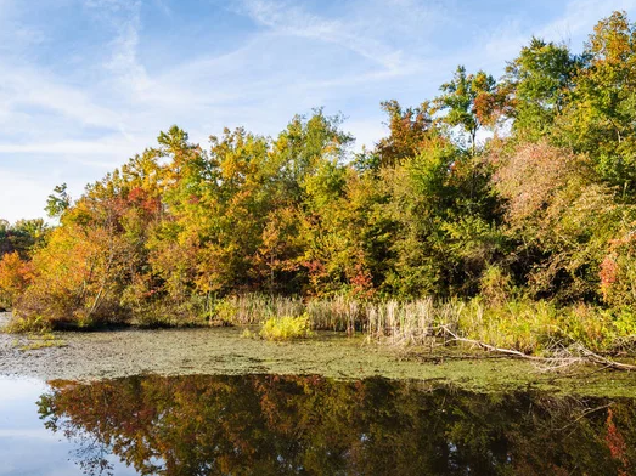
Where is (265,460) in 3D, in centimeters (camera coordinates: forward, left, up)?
(414, 45, -194)

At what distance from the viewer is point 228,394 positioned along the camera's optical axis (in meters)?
6.32

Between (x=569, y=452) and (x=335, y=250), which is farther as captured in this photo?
(x=335, y=250)

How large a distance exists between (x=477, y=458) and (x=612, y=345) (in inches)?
246

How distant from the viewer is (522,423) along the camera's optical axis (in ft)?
17.2

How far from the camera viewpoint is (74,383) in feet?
21.7

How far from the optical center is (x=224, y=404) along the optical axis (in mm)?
5796

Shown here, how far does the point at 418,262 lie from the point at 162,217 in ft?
42.8

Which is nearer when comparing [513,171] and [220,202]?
[513,171]

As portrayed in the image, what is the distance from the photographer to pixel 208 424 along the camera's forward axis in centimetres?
505

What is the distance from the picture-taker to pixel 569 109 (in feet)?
50.8

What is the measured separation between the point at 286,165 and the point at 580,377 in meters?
19.8

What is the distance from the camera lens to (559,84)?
65.6ft

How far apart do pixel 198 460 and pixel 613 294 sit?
416 inches

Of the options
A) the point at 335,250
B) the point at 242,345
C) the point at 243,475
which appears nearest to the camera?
the point at 243,475

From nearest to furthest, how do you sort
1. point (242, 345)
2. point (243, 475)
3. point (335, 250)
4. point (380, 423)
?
point (243, 475)
point (380, 423)
point (242, 345)
point (335, 250)

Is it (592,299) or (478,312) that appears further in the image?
(592,299)

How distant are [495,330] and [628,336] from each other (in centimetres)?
246

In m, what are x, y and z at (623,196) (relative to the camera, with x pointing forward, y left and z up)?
(10.93, -6.92, 0.95)

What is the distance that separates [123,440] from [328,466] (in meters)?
2.01

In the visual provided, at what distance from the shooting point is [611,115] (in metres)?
13.0

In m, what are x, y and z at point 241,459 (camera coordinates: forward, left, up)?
(4.16, 0.67, -1.93)

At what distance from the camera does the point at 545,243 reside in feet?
44.3
